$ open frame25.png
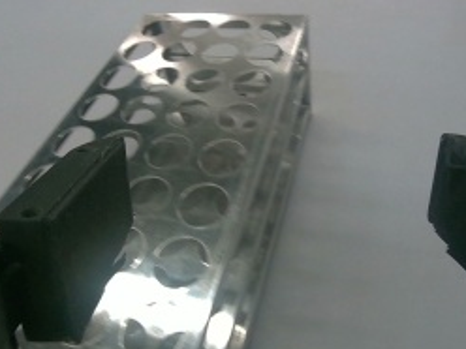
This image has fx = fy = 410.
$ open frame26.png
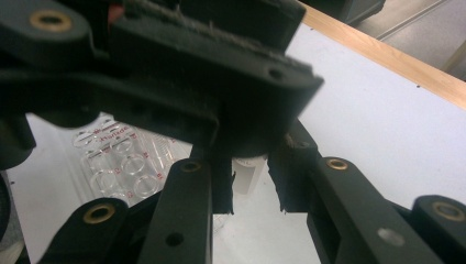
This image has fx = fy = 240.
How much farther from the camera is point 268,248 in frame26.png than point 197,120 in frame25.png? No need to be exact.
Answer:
33 mm.
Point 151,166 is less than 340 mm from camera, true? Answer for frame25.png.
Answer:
Yes.
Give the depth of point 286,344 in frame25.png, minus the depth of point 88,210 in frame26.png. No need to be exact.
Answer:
121 mm.
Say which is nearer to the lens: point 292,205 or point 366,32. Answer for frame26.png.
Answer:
Point 292,205.
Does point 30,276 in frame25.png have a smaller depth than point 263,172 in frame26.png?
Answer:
Yes.
